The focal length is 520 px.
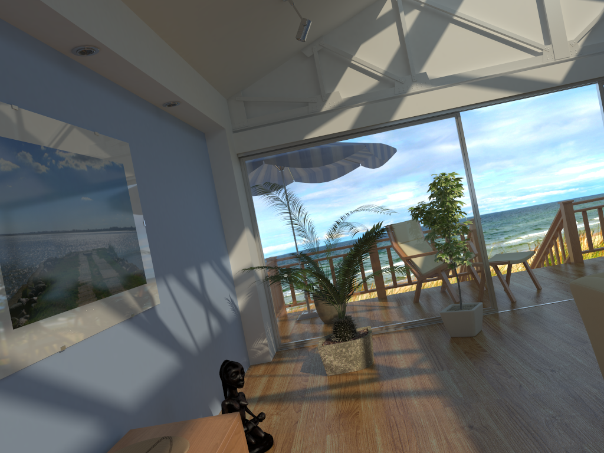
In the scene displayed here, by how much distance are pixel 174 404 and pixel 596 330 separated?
89.5 inches

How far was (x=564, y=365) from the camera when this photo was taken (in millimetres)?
3309

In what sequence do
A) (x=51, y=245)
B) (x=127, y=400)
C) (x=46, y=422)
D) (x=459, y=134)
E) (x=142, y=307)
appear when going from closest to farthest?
(x=46, y=422) → (x=51, y=245) → (x=127, y=400) → (x=142, y=307) → (x=459, y=134)

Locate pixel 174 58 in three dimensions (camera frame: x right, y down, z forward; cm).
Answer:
(-87, -115, 358)

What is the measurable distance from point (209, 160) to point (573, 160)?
351 inches

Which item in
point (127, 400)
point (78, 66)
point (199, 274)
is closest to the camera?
point (127, 400)

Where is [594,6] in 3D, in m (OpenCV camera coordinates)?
(2.74, -2.07, 4.91)

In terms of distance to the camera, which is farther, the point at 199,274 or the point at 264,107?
the point at 264,107

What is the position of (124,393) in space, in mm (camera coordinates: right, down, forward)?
(-815, 763, 2396)

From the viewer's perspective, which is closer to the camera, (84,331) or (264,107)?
(84,331)

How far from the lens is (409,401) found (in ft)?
10.6

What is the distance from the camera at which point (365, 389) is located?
359 centimetres

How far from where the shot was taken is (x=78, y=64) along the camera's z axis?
2.58 m

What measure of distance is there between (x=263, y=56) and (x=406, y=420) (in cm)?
328

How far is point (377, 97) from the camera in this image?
5056 mm

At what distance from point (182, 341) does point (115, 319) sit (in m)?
0.88

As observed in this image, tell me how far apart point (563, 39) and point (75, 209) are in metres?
4.62

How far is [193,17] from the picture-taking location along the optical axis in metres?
3.37

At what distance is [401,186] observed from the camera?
5.13m

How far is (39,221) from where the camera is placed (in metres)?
1.99

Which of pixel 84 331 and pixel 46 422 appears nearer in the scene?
pixel 46 422

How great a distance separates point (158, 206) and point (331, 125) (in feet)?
7.48

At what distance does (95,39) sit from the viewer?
7.74ft
